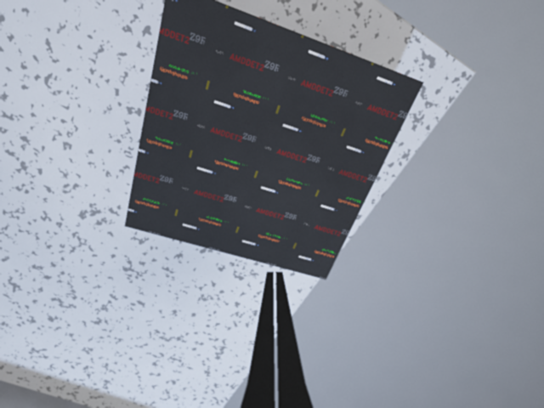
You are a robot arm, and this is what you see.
Measured from the fingertips, the surface at (13, 47) is thirty-three centimetres away.
The distance separating the box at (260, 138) from the fingertips is fifteen centimetres.
For the TCP to aim directly at the surface at (112, 364), the required in-plane correction is twenty-three centimetres to the left and thirty-two centimetres down.
You point straight at the surface at (179, 87) after moving seven centimetres to the left and five centimetres up.
The range from the camera to the surface at (112, 364) is forty-six centimetres.
Only counting the approach direction, the surface at (179, 87) is forward of the fingertip plane by fifteen centimetres.
